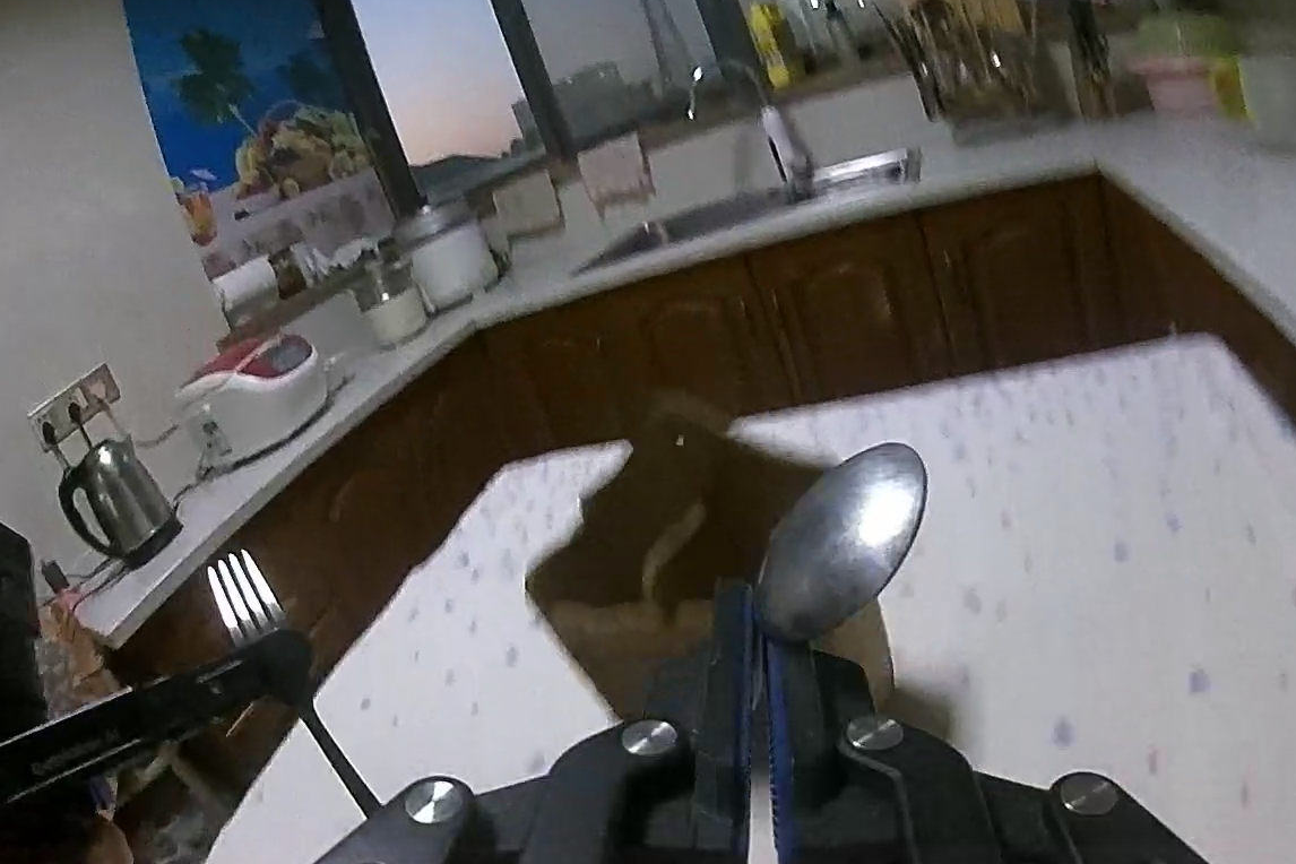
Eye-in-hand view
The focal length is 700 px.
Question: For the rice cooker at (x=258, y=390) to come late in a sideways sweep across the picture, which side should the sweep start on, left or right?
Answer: right

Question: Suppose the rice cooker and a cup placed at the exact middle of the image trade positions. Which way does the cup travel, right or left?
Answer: left

